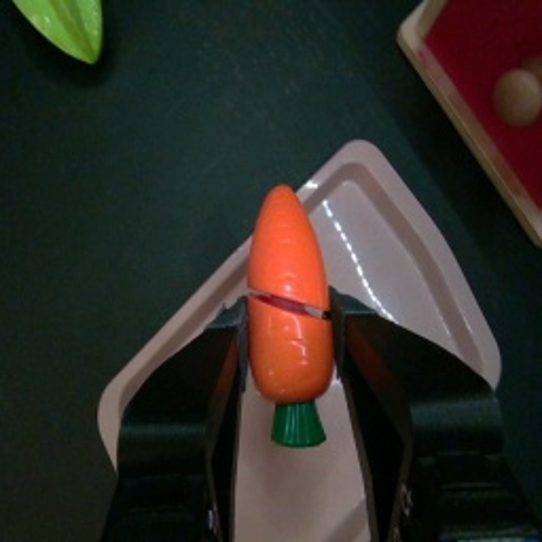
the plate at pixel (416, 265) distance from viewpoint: 213 millimetres
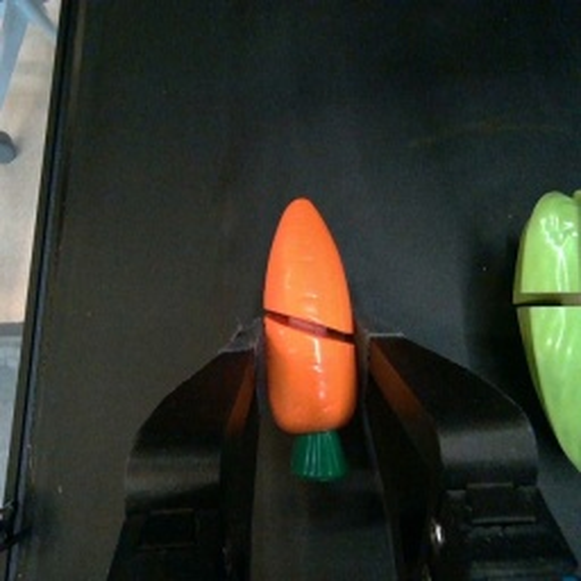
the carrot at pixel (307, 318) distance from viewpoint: 127 millimetres
